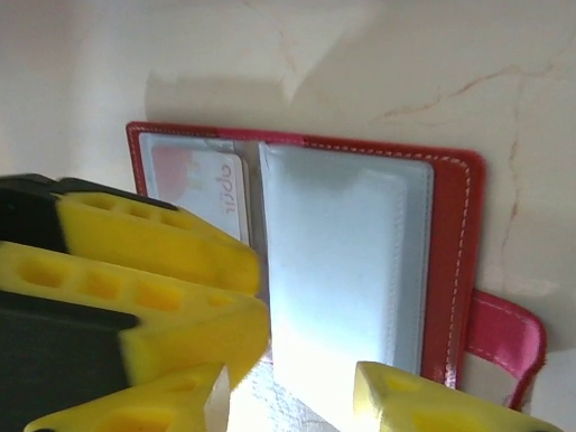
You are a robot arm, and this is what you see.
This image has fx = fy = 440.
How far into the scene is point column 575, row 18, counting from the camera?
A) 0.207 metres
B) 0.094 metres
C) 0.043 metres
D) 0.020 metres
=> B
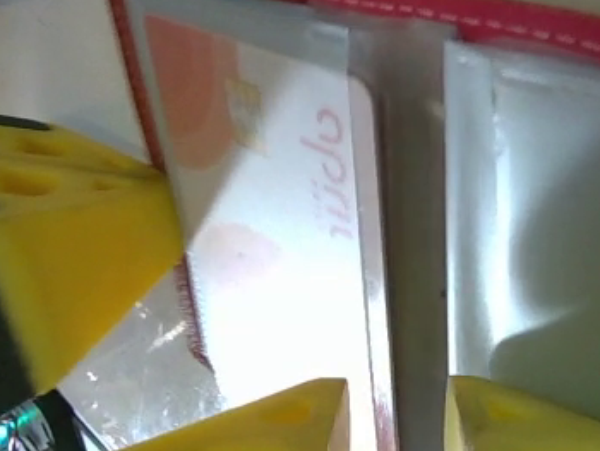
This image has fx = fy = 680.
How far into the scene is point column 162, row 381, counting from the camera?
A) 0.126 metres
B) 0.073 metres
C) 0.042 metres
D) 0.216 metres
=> D
